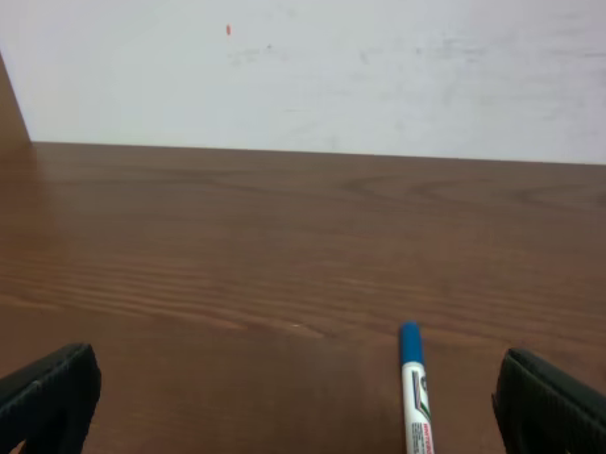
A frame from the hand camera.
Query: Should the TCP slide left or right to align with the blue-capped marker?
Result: right
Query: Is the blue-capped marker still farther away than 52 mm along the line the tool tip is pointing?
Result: yes
